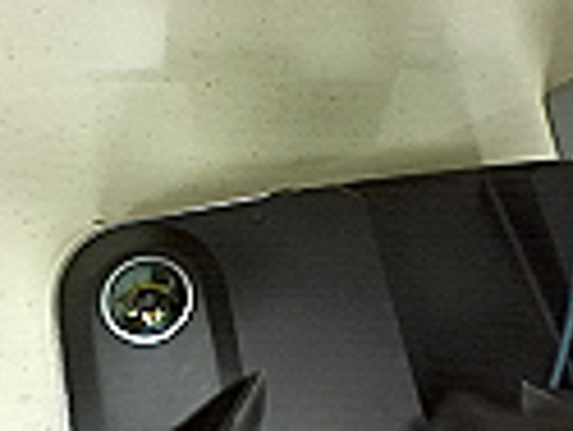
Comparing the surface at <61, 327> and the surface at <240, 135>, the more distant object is the surface at <240, 135>.
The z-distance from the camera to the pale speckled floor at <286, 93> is 64 centimeters.
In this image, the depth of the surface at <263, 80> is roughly 64 centimeters.
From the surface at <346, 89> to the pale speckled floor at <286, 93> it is 11 centimeters.
